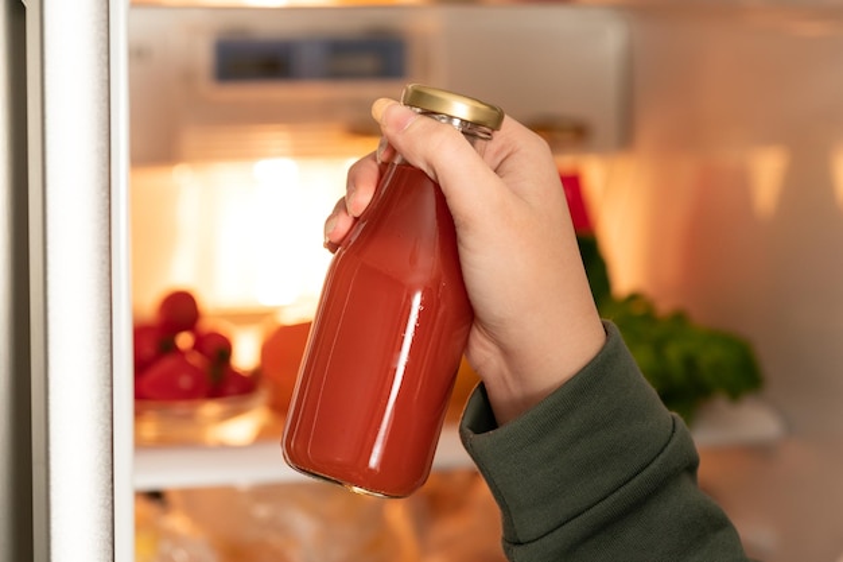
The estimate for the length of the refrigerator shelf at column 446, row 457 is 41 cm.
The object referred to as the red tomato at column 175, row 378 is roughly 5 cm long.
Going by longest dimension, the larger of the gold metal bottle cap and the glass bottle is the glass bottle.
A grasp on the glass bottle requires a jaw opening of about 7 cm.
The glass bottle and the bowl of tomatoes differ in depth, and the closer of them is the glass bottle.
